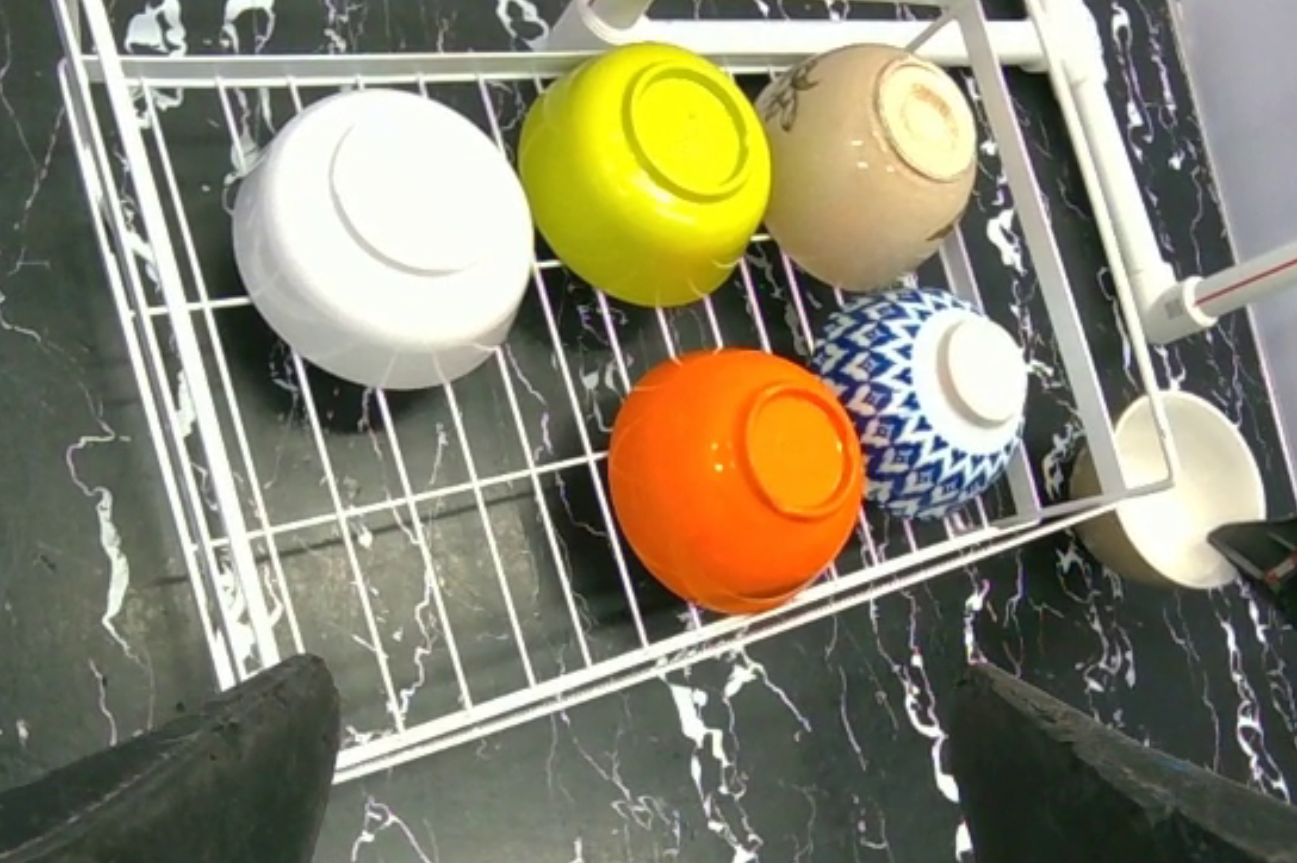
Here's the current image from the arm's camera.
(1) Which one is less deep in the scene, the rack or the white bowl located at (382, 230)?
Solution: The white bowl is closest.
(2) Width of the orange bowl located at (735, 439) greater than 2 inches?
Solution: Yes.
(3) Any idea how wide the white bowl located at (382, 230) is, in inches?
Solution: About 4.0 inches.
